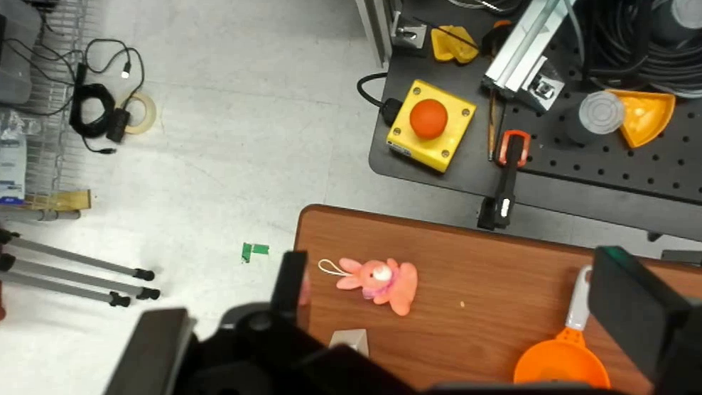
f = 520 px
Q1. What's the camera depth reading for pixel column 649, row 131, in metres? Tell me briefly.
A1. About 0.55m from the camera.

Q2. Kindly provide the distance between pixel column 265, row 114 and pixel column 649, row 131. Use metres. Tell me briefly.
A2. Roughly 1.02m in a straight line.

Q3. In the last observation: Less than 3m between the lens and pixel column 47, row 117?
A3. yes

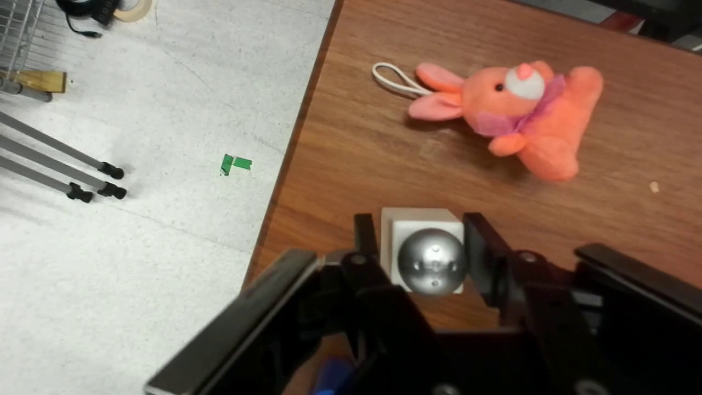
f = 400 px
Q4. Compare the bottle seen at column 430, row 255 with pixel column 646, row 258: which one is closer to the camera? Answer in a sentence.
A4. The bottle seen at column 430, row 255 is nearer the lens.

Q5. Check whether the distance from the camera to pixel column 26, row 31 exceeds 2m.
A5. no

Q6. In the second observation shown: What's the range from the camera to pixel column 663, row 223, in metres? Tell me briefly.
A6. Somewhere near 0.21m.

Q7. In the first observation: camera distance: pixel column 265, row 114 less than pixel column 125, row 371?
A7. no

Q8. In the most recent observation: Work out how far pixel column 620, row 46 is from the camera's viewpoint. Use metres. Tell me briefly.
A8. Roughly 0.22m.

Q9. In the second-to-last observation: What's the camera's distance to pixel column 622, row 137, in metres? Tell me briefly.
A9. Close to 0.56m.

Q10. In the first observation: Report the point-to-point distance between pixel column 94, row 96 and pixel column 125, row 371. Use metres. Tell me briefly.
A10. Looks like 1.56m.

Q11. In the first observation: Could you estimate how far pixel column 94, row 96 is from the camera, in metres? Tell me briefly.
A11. Estimated at 1.47m.

